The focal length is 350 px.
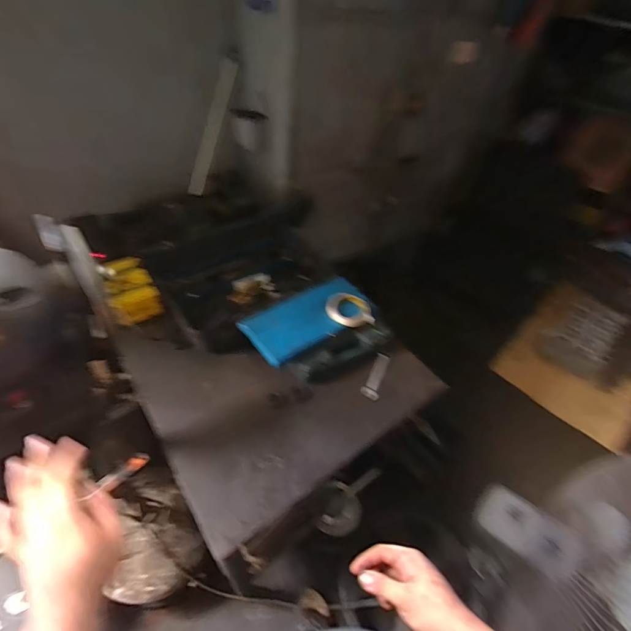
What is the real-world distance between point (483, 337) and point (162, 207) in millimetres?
1649

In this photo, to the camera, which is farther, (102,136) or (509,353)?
(509,353)

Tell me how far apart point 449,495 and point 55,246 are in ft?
4.766

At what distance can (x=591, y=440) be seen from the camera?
147.6 centimetres

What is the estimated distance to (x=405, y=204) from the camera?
179.8 cm

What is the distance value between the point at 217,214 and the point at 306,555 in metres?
1.229

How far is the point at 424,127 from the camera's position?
186.4 cm

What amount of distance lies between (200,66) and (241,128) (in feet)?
0.834

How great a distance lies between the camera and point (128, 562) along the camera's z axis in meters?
1.052

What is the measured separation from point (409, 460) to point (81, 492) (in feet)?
4.009

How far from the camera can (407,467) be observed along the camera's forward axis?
135.5 centimetres

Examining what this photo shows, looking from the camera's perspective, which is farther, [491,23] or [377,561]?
[491,23]

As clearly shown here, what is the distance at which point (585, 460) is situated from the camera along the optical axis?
1540 millimetres

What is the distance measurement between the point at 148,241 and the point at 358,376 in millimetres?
798

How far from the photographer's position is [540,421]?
5.494 ft

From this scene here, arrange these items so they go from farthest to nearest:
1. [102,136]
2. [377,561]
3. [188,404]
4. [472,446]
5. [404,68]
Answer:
[472,446], [404,68], [102,136], [188,404], [377,561]

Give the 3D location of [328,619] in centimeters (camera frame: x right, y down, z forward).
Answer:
(4.4, 101.3, 117.3)

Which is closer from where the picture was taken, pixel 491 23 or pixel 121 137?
pixel 121 137

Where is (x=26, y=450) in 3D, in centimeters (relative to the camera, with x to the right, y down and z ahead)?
(-30.2, 14.1, 36.7)

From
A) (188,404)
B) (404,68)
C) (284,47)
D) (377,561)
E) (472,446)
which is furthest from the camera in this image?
(472,446)

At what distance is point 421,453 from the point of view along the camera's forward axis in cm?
136.2

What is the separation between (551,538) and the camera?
0.629 m

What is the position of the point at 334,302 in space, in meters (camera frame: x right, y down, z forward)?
(0.048, -0.034, 0.911)
